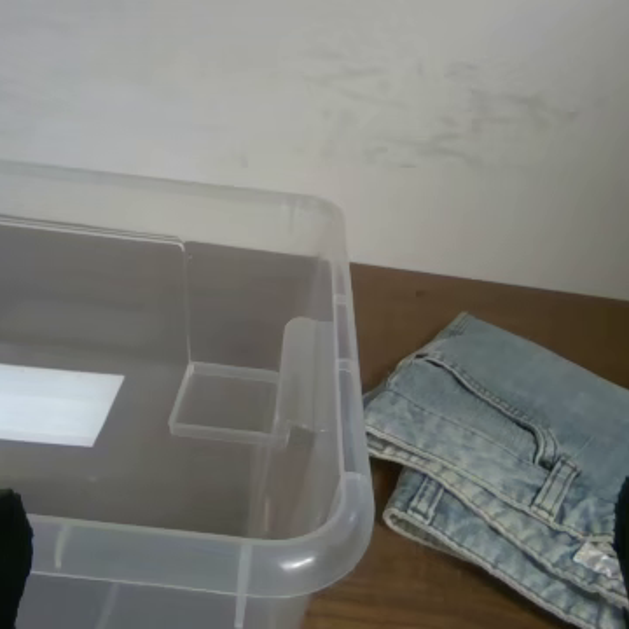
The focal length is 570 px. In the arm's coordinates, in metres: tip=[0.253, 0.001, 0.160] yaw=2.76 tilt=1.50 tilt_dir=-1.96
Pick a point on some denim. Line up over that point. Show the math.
Denim: pixel (519, 437)
Where the gripper would land: below the image
Offset right in the image ≈ 0.153 m
Offset up in the image ≈ 0.205 m
Image right, in the arm's axes = (cos(yaw), sin(yaw)) = (cos(2.76), sin(2.76)) = (-0.928, 0.372)
Image up, in the arm's axes = (-sin(yaw), cos(yaw)) = (-0.372, -0.928)
Move = offset right · image right + offset up · image up = 0.153 · (-0.928, 0.372) + 0.205 · (-0.372, -0.928) = (-0.218, -0.133) m
New position = tip + move = (0.253, 0.001) + (-0.218, -0.133) = (0.035, -0.132) m
Length of the move = √((-0.218)² + (-0.133)²) = 0.255 m
Lined up before moving (within 0.02 m)? 0.255 ≥ 0.02, so no
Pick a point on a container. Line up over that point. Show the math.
Container: pixel (56, 332)
Where the gripper would land: below the image
Offset right in the image ≈ -0.160 m
Offset up in the image ≈ 0.283 m
Image right, in the arm's axes = (cos(yaw), sin(yaw)) = (cos(2.76), sin(2.76)) = (-0.928, 0.372)
Image up, in the arm's axes = (-sin(yaw), cos(yaw)) = (-0.372, -0.928)
Move = offset right · image right + offset up · image up = -0.160 · (-0.928, 0.372) + 0.283 · (-0.372, -0.928) = (0.043, -0.322) m
New position = tip + move = (0.253, 0.001) + (0.043, -0.322) = (0.296, -0.321) m
Length of the move = √(0.043² + (-0.322)²) = 0.325 m
Lined up before moving (within 0.02 m)? 0.325 ≥ 0.02, so no
